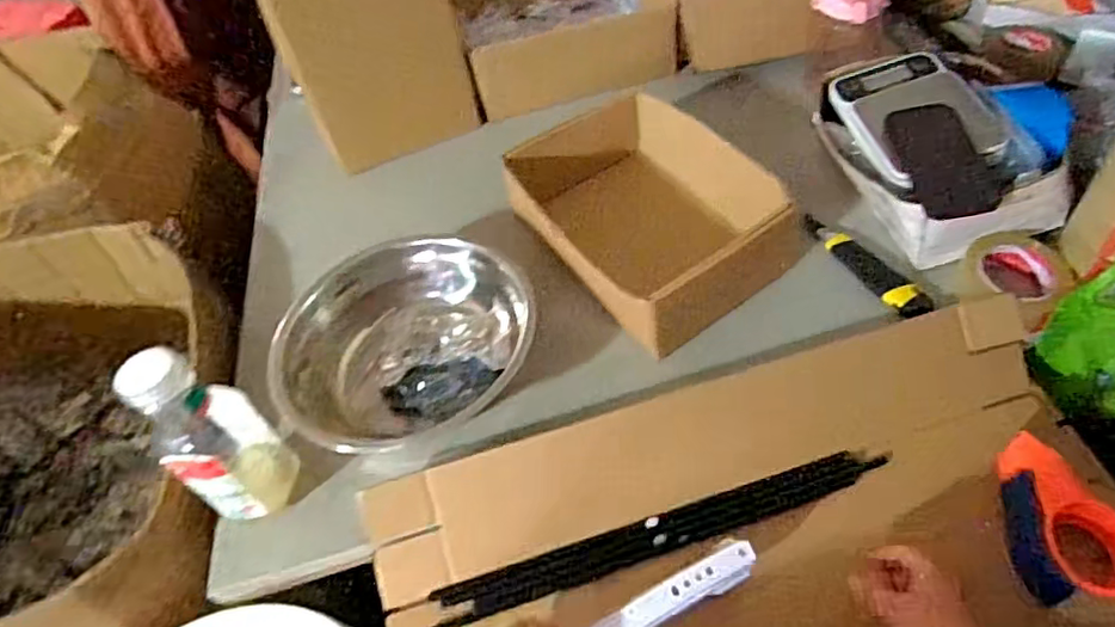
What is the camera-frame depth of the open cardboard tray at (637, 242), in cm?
81.4
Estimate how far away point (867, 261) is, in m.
0.789
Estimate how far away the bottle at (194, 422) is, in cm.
57.3
